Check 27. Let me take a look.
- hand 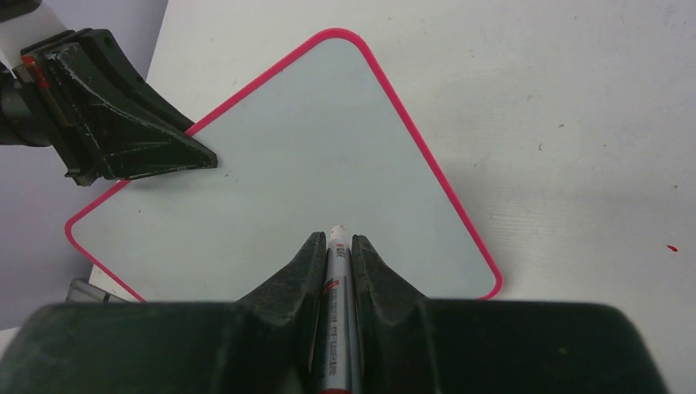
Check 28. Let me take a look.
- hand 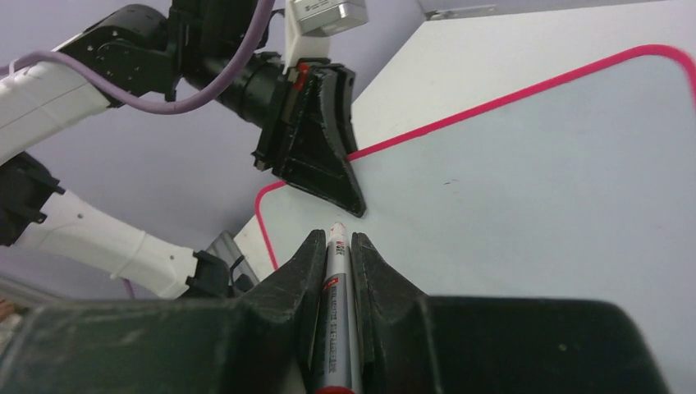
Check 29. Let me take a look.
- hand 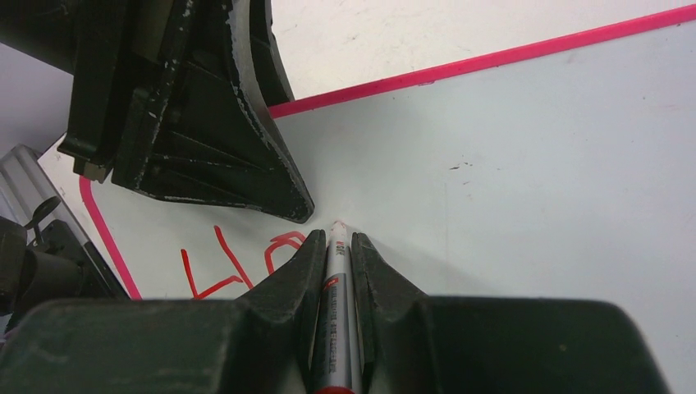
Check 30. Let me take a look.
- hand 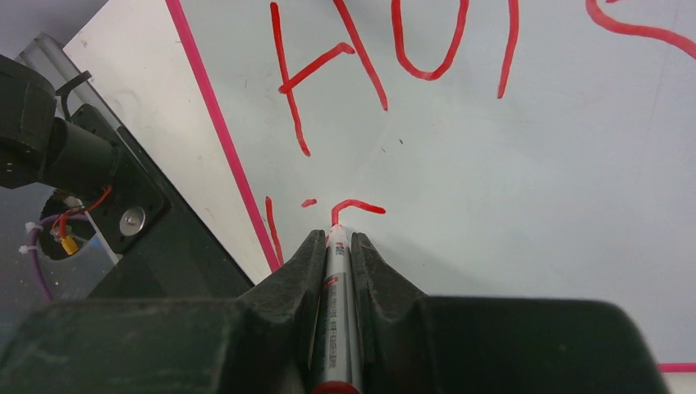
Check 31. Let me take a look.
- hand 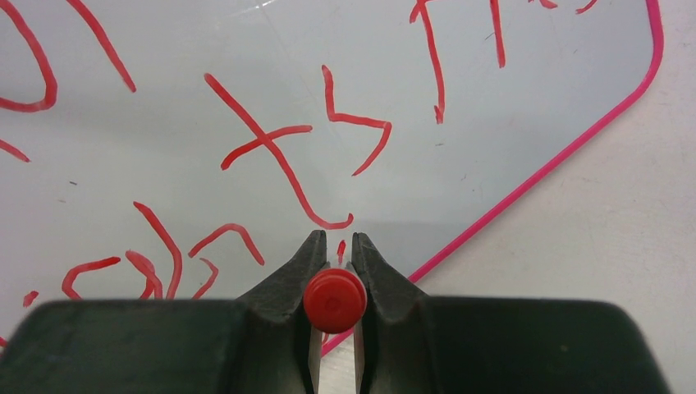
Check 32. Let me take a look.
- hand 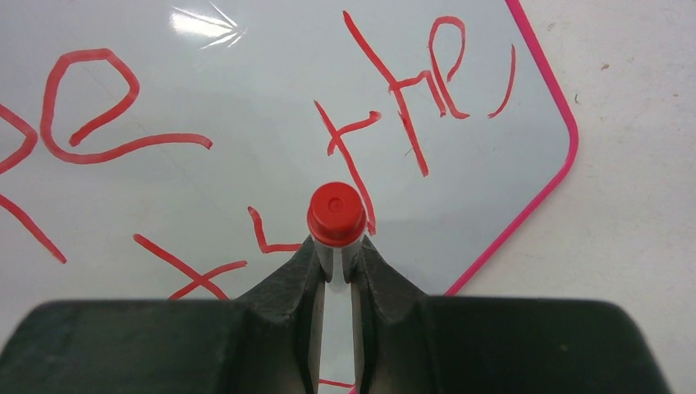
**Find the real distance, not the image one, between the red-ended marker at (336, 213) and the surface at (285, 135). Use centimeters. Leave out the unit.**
8.8

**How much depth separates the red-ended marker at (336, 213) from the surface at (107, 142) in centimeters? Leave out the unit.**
5.9

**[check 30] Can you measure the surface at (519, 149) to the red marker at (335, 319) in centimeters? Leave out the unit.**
10.9

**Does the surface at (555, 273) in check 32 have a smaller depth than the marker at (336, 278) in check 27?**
No.

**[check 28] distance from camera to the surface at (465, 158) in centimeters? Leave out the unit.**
25.5

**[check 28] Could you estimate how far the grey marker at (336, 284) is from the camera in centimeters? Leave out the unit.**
10.6

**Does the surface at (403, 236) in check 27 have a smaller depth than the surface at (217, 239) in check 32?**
No.

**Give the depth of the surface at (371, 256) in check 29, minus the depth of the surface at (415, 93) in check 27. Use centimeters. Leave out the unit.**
-33.5

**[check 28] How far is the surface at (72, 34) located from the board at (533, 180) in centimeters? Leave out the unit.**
72.7

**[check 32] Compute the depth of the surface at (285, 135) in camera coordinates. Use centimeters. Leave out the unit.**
15.0

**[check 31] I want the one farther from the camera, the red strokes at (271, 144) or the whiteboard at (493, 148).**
whiteboard

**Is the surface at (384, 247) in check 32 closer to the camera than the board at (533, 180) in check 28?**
Yes.

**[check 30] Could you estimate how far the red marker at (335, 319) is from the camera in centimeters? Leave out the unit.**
8.9

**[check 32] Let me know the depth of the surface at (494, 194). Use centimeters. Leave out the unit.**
19.5

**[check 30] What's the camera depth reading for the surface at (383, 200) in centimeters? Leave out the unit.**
17.0

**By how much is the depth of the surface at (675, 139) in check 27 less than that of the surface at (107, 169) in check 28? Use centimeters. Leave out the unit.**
37.0

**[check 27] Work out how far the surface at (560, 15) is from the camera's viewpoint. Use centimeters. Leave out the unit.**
38.1

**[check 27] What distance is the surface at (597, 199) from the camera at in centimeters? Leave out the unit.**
32.9

